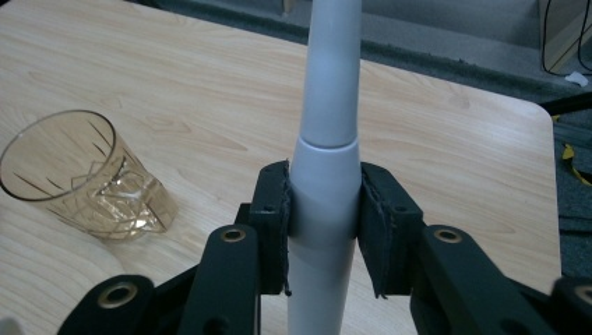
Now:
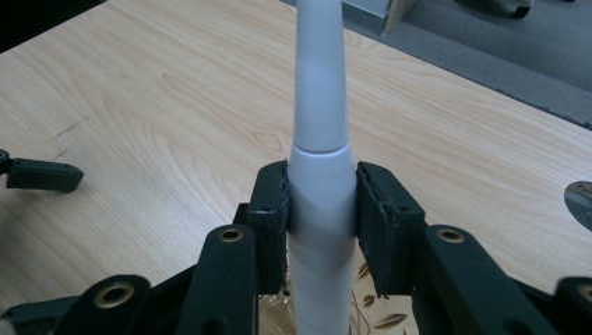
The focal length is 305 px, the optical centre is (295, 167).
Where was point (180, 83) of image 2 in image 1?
[44, 76]
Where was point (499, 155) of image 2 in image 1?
[273, 80]
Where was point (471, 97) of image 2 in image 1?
[261, 45]
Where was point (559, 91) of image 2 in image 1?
[437, 37]
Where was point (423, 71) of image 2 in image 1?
[230, 34]
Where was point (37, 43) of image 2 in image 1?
out of view
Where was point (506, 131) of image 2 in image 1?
[281, 64]
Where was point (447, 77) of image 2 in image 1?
[246, 35]
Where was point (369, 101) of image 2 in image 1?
[187, 62]
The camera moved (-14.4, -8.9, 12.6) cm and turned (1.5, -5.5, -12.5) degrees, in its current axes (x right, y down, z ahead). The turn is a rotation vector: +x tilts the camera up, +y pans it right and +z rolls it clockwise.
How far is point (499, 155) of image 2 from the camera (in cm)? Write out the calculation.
Match in image 1: (273, 80)
Lens distortion: small
Without the rotation = (273, 80) rotated by (-1.5, 5.5, 12.5) degrees = (320, 89)
Disparity in x = 320 − 499 = -179 px
Pixels from centre = 320 − 295 = 25 px
Depth = (focal length × move right − pixels from centre × move ahead) / disparity = (305 × (-14.4) − 25 × 12.6) / (-179) = (-4392 − 315) / (-179) = -4707 / (-179) = 26.3 cm
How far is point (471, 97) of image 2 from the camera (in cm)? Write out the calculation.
Match in image 1: (261, 45)
Lens distortion: small
Without the rotation = (261, 45) rotated by (-1.5, 5.5, 12.5) degrees = (316, 53)
Disparity in x = 316 − 471 = -155 px
Pixels from centre = 316 − 295 = 21 px
Depth = (focal length × move right − pixels from centre × move ahead) / disparity = (305 × (-14.4) − 21 × 12.6) / (-155) = (-4392 − 264.6) / (-155) = -4656.6 / (-155) = 30.0 cm
